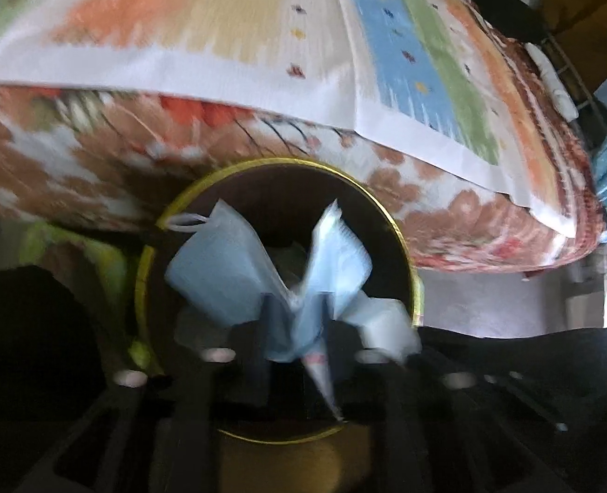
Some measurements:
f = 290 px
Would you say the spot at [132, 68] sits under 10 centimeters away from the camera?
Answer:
no
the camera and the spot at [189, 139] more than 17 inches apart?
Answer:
no
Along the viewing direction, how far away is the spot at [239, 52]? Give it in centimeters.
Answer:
The spot at [239, 52] sits about 18.4 centimeters away.
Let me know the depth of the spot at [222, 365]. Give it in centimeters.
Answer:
Its depth is about 7.2 centimeters.
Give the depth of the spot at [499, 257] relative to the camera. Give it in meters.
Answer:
Depth: 0.482 meters.
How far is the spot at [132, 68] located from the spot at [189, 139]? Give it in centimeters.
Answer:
Somewhere around 7.5 centimeters.
